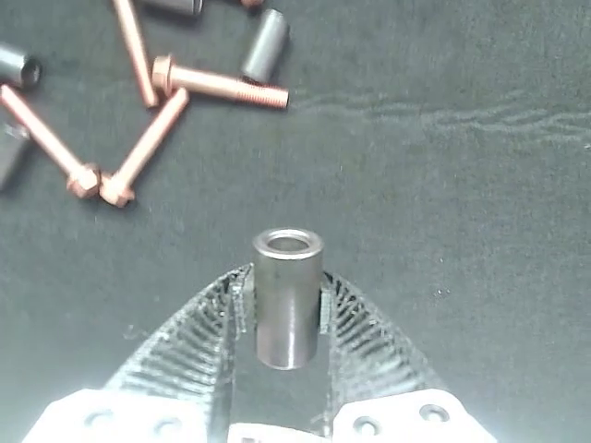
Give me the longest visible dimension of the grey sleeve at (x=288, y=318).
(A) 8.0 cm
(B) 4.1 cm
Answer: (B)
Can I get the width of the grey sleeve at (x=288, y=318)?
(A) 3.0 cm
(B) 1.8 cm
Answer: (B)
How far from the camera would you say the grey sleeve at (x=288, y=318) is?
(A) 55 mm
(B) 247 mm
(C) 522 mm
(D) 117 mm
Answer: (D)
